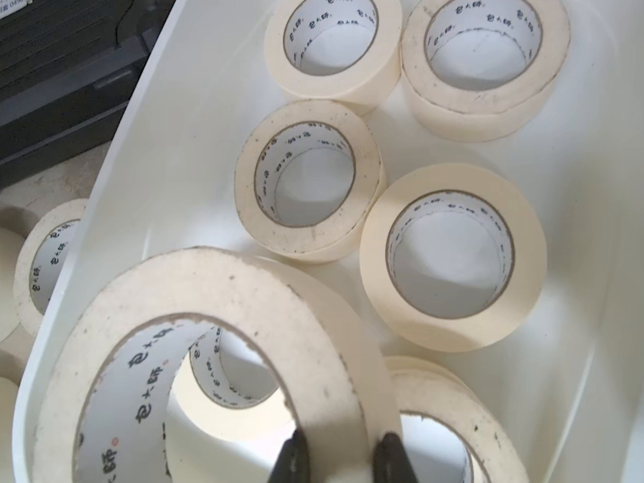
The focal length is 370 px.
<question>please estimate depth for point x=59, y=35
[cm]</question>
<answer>33.3 cm</answer>
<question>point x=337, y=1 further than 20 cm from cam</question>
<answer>yes</answer>
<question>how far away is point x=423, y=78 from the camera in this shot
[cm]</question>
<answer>26.8 cm</answer>
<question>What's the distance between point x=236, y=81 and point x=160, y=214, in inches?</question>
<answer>5.1 in</answer>
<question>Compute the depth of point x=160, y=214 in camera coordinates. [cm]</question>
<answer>29.9 cm</answer>
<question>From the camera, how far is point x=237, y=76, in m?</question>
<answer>0.336 m</answer>
